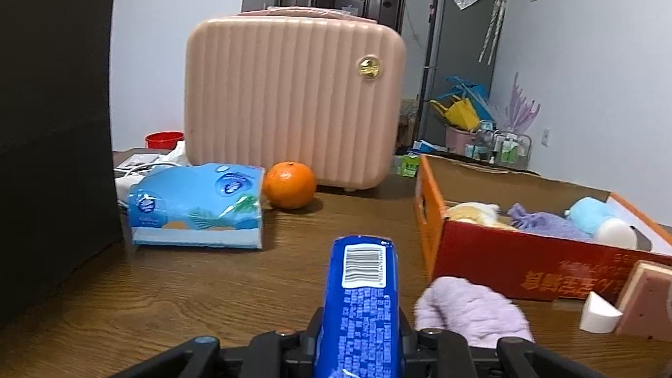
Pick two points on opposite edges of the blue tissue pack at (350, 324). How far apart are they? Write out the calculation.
Real size ≈ 2.4 cm
Opposite edges: (322, 323), (398, 328)
Apparent size = sqrt((398 - 322)^2 + (328 - 323)^2) = 76 px
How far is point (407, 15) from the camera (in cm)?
410.7
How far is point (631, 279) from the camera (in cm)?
27.8
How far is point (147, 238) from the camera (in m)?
0.318
